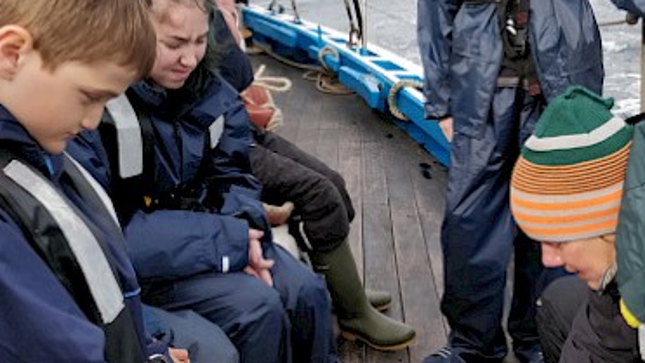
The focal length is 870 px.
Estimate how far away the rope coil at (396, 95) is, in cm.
557.4
